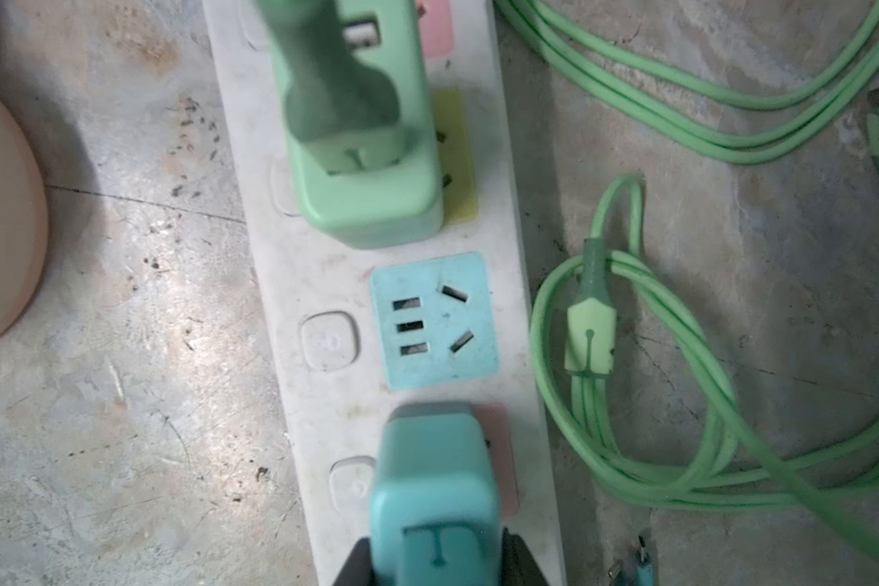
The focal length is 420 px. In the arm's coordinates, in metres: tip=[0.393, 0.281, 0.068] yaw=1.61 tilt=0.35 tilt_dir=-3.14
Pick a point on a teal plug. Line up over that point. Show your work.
Teal plug: pixel (437, 494)
Where the gripper would land: (429, 443)
Gap right in the picture ≈ 0.001 m
Gap up in the picture ≈ 0.022 m (as if seen from straight overhead; perspective puts the point's pixel below the landing spot)
Picture right, in the arm's axes = (cos(yaw), sin(yaw)) = (cos(1.61), sin(1.61)) = (-0.039, 0.999)
Picture up, in the arm's axes = (-sin(yaw), cos(yaw)) = (-0.999, -0.039)
Move = gap right * picture right + gap up * picture up = 0.001 * (-0.039, 0.999) + 0.022 * (-0.999, -0.039) = (-0.022, 0.000) m
Goal = tip + move = (0.393, 0.281) + (-0.022, 0.000) = (0.371, 0.281) m
Length of the move = sqrt((-0.022)^2 + 0.000^2) = 0.022 m
Lined up before the move (within 0.02 m)? 0.022 >= 0.02, so no
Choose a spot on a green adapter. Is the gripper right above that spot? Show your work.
Green adapter: pixel (372, 167)
Where the gripper would land: (429, 443)
Gap right in the picture ≈ -0.010 m
Gap up in the picture ≈ 0.076 m
Picture right, in the arm's axes = (cos(yaw), sin(yaw)) = (cos(1.61), sin(1.61)) = (-0.039, 0.999)
Picture up, in the arm's axes = (-sin(yaw), cos(yaw)) = (-0.999, -0.039)
Move = gap right * picture right + gap up * picture up = -0.010 * (-0.039, 0.999) + 0.076 * (-0.999, -0.039) = (-0.076, -0.013) m
Goal = tip + move = (0.393, 0.281) + (-0.076, -0.013) = (0.317, 0.268) m
Length of the move = sqrt((-0.076)^2 + (-0.013)^2) = 0.077 m
Lined up (within 0.02 m)? 0.077 >= 0.02, so no
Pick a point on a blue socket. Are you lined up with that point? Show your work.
Blue socket: pixel (433, 319)
Where the gripper would land: (429, 443)
Gap right in the picture ≈ 0.001 m
Gap up in the picture ≈ 0.048 m
Picture right, in the arm's axes = (cos(yaw), sin(yaw)) = (cos(1.61), sin(1.61)) = (-0.039, 0.999)
Picture up, in the arm's axes = (-sin(yaw), cos(yaw)) = (-0.999, -0.039)
Move = gap right * picture right + gap up * picture up = 0.001 * (-0.039, 0.999) + 0.048 * (-0.999, -0.039) = (-0.048, -0.001) m
Goal = tip + move = (0.393, 0.281) + (-0.048, -0.001) = (0.345, 0.280) m
Length of the move = sqrt((-0.048)^2 + (-0.001)^2) = 0.048 m
Lined up (within 0.02 m)? 0.048 >= 0.02, so no
